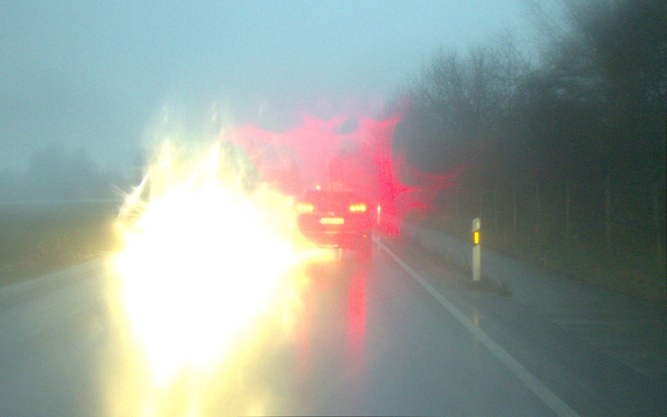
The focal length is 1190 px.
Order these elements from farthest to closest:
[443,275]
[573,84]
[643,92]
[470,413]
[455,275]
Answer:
[573,84], [643,92], [443,275], [455,275], [470,413]

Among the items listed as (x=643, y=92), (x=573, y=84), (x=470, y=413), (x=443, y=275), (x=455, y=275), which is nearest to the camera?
(x=470, y=413)

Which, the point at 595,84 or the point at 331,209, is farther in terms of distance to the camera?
the point at 595,84

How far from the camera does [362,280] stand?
24.5m

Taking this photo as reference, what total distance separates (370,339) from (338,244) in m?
2.04

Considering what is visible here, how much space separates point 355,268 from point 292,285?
1.34 m

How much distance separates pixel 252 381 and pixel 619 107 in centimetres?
2283

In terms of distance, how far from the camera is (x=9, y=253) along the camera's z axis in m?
27.3

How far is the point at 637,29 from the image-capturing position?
21.9m

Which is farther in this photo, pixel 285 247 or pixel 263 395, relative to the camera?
pixel 285 247

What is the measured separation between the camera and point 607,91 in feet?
101

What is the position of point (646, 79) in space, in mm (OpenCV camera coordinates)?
(6317, -2480, 23868)

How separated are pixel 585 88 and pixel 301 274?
1146 cm

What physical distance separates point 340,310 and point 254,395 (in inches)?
618

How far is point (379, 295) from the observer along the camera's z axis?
80.4ft

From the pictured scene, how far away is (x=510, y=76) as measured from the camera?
42.0m

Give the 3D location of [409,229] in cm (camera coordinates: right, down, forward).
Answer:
(161, 51, 2451)

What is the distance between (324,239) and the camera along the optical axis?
2455 centimetres

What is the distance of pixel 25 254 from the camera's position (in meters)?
27.7

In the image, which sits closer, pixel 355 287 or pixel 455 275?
pixel 455 275

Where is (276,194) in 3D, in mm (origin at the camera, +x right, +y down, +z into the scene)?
(-1137, -201, 24434)

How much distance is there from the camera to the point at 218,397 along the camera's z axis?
8685 mm

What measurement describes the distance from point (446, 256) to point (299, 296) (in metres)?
5.16
